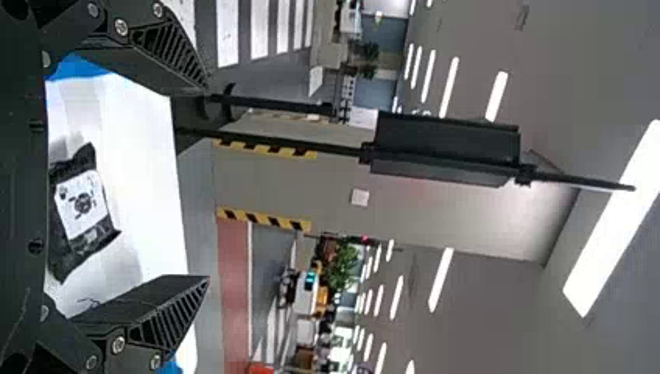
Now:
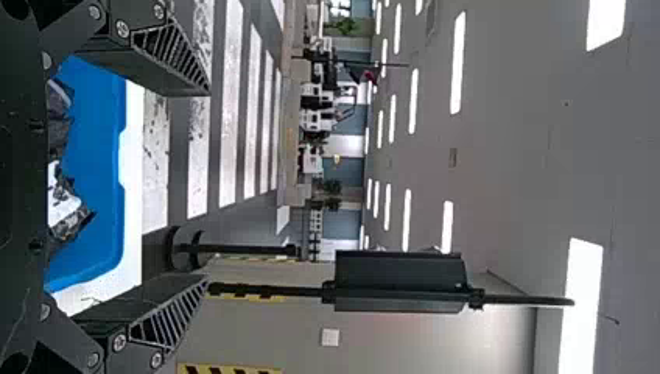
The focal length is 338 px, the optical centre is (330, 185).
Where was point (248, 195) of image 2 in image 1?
[281, 50]
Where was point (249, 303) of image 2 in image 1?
[282, 158]
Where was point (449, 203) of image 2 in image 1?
[503, 74]
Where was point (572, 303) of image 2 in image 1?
[631, 188]
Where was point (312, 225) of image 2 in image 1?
[344, 91]
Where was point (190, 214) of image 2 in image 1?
[221, 63]
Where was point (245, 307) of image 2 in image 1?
[278, 162]
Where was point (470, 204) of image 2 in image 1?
[527, 78]
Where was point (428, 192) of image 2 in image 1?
[480, 61]
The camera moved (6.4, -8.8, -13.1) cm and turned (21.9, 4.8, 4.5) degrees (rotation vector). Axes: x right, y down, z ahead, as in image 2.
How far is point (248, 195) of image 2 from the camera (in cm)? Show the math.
In image 1: (281, 50)
Lens distortion: small
Corrected for the turn = (281, 50) rotated by (-21.9, -4.8, -4.5) degrees = (251, 190)
Parallax in y = 190 - 195 = -5 px, too small to triangulate
Depth: about 449.2 cm
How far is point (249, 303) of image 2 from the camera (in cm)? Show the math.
In image 1: (282, 158)
Lens distortion: small
Corrected for the turn = (282, 158) rotated by (-21.9, -4.8, -4.5) degrees = (253, 296)
Parallax in y = 296 - 303 = -7 px, too small to triangulate
Depth: about 250.3 cm
